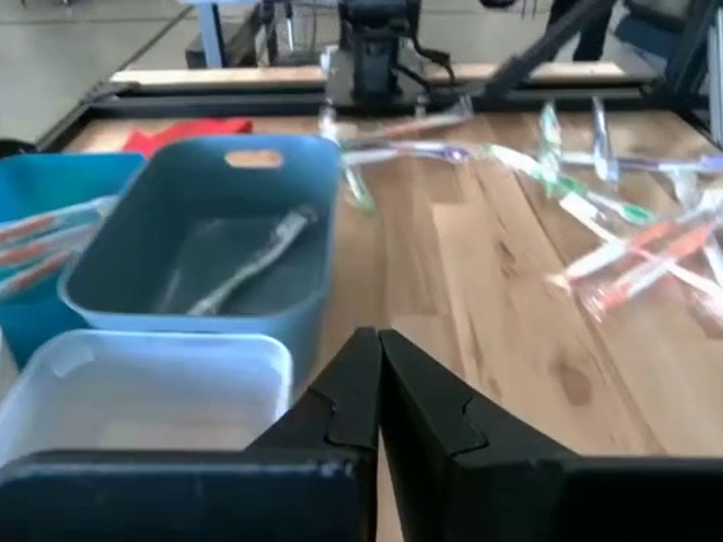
[request] Does point (414, 362) sit beyond the 7 centimetres mark from the camera? Reply YES or NO.
[reply] YES
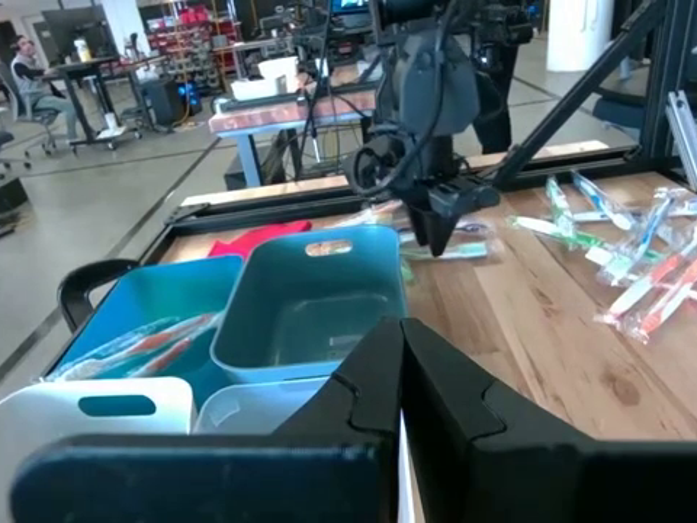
[request] Does point (347, 423) sit beyond the 8 centimetres mark from the camera? Reply YES or NO.
[reply] NO
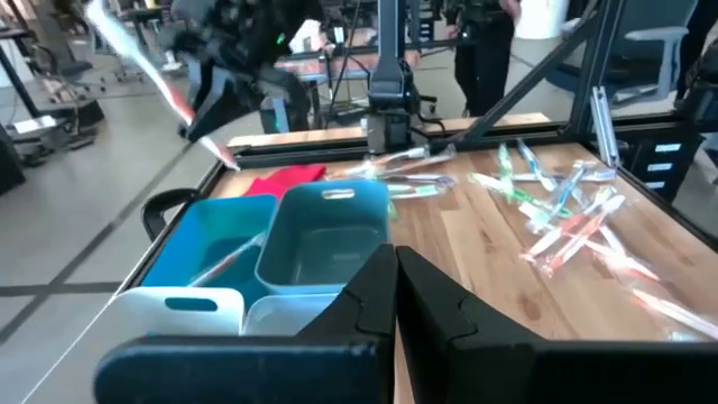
[request] Does point (154, 226) sit beyond the 20 centimetres mark from the camera? Reply YES or NO.
[reply] YES
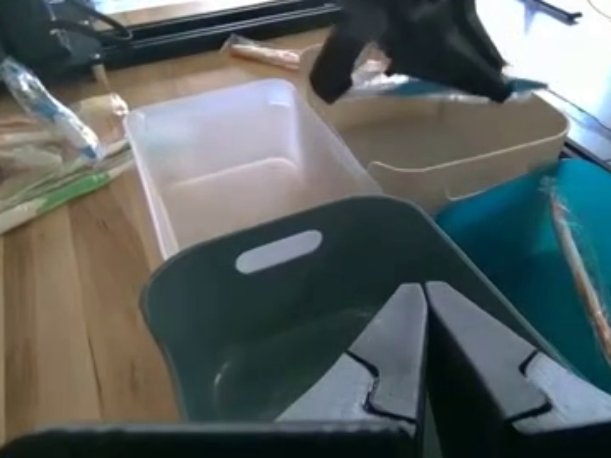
[request] Does point (552, 247) sit beyond the 50 centimetres mark from the camera? Reply YES or NO.
[reply] NO
